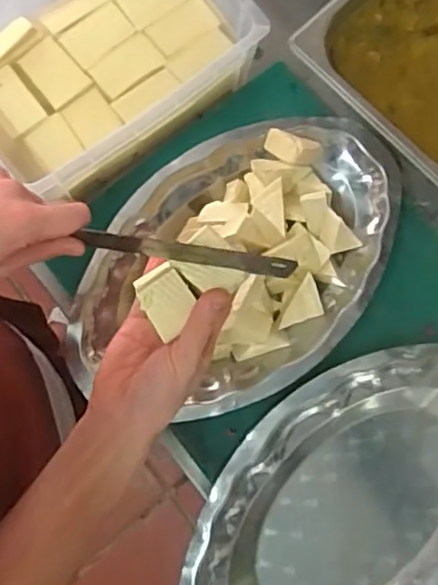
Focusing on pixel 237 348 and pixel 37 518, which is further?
pixel 237 348

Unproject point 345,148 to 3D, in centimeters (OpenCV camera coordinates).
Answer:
(14.3, -16.6, 67.1)

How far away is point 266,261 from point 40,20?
0.435 m

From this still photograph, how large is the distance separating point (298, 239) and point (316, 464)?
0.232m

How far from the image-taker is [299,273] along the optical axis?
62.6 cm

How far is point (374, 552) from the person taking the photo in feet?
2.151

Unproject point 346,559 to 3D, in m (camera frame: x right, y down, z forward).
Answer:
(0.125, 0.253, 0.654)

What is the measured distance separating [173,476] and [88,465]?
1166 millimetres

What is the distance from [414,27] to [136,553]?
137.8 centimetres

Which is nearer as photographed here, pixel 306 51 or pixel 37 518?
pixel 37 518

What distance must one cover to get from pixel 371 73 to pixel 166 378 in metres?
0.457

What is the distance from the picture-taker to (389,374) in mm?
638

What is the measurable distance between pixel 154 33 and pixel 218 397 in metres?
0.410

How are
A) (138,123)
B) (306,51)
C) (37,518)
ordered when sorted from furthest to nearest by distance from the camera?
(306,51), (138,123), (37,518)

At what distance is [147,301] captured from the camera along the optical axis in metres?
0.477

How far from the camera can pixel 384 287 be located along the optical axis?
0.702m

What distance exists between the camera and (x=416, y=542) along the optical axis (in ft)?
2.143

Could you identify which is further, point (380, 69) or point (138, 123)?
point (380, 69)

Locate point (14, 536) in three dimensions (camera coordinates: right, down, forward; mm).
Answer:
(-140, 161, 450)

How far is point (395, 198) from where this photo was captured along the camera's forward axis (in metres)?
0.680

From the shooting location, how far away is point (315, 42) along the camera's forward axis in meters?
0.661

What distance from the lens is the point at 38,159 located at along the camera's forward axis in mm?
667

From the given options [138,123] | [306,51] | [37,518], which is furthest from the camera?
[306,51]
